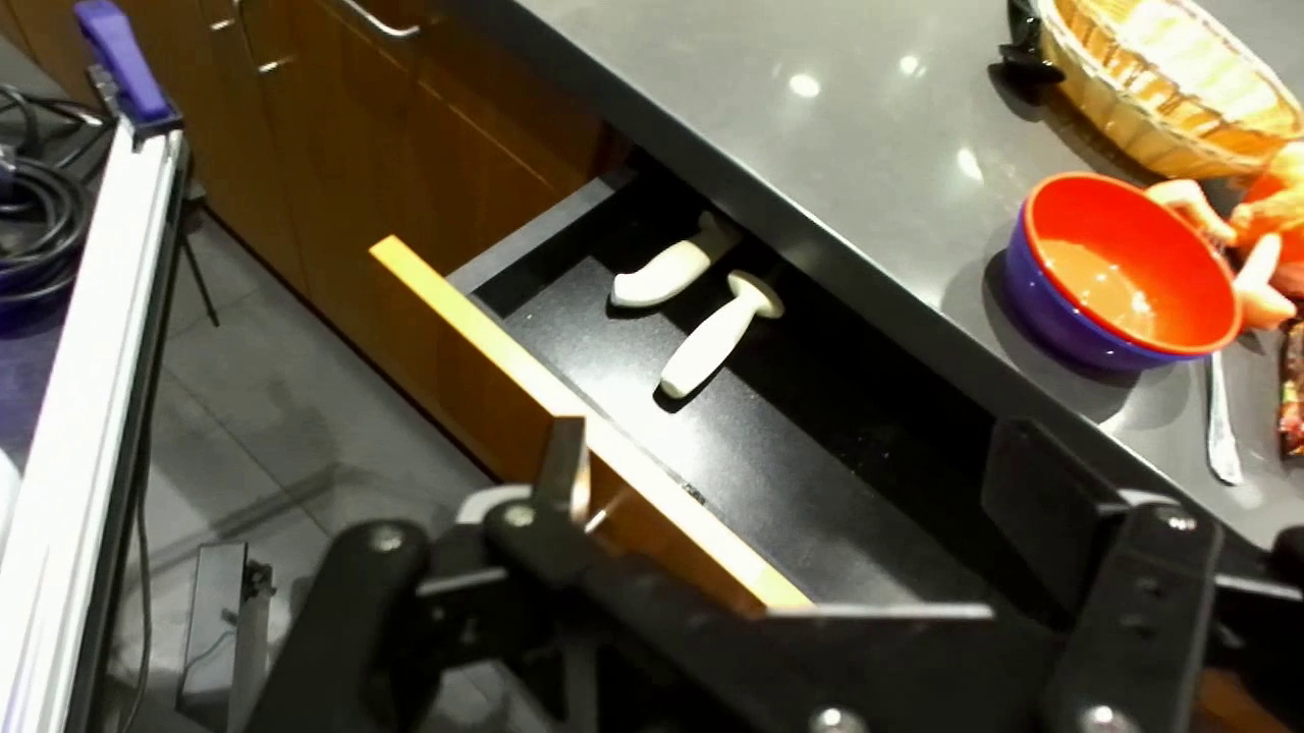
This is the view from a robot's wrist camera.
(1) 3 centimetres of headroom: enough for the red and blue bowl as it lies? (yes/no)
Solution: No.
